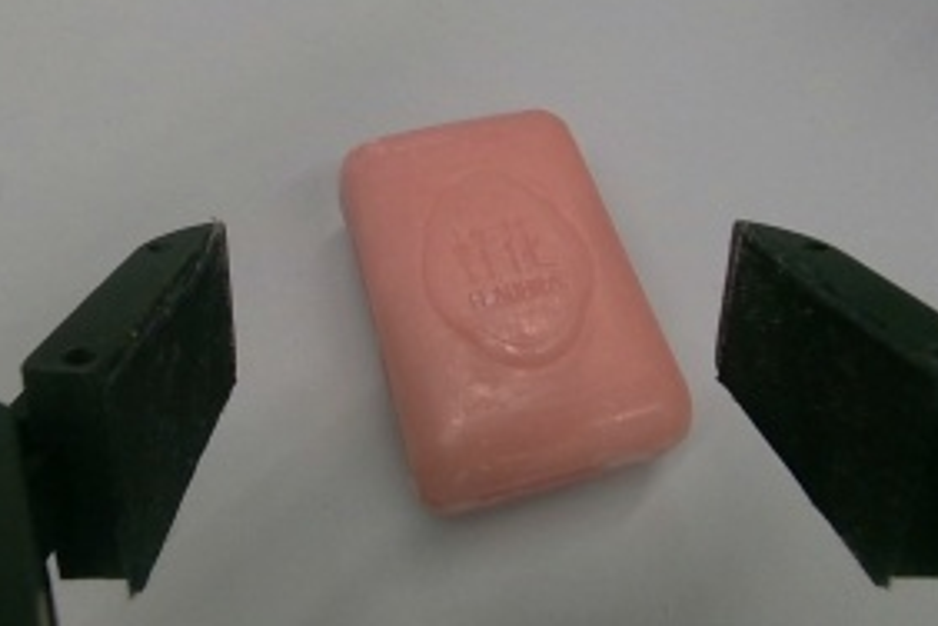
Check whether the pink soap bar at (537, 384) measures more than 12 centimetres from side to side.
No.
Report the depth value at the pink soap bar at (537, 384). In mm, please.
127 millimetres.
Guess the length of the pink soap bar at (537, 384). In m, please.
0.074 metres.
